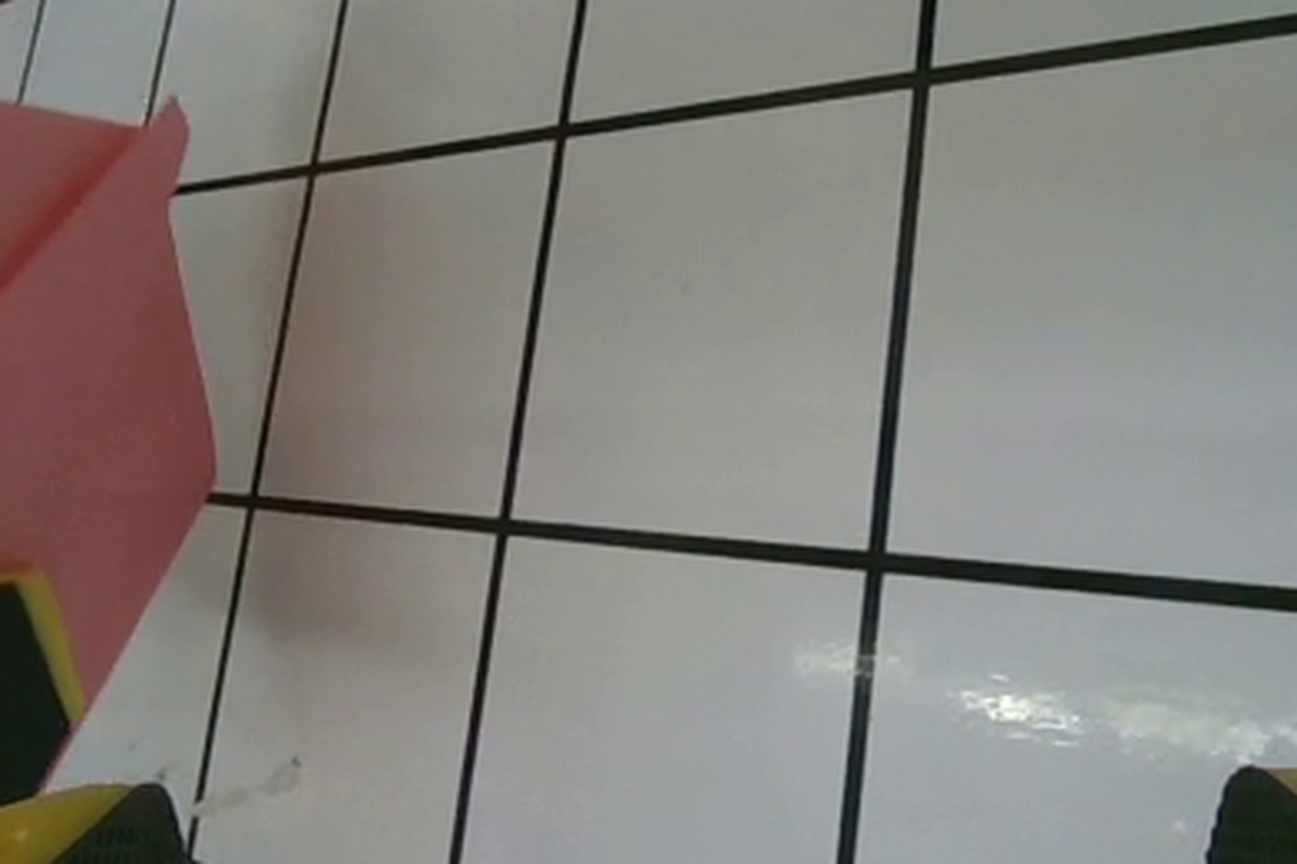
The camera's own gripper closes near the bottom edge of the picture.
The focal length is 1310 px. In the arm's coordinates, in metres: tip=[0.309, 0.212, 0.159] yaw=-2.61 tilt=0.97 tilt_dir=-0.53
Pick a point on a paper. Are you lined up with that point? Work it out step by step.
Paper: pixel (67, 425)
Spot straight below the gripper: (1243, 825)
Offset right in the image ≈ -0.230 m
Offset up in the image ≈ 0.092 m
Image right, in the arm's axes = (cos(yaw), sin(yaw)) = (cos(-2.61), sin(-2.61)) = (-0.862, -0.507)
Image up, in the arm's axes = (-sin(yaw), cos(yaw)) = (0.507, -0.862)
Move = offset right · image right + offset up · image up = -0.230 · (-0.862, -0.507) + 0.092 · (0.507, -0.862) = (0.245, 0.037) m
New position = tip + move = (0.309, 0.212) + (0.245, 0.037) = (0.554, 0.249) m
Length of the move = √(0.245² + 0.037²) = 0.248 m
Lined up (within 0.02 m)? 0.248 ≥ 0.02, so no
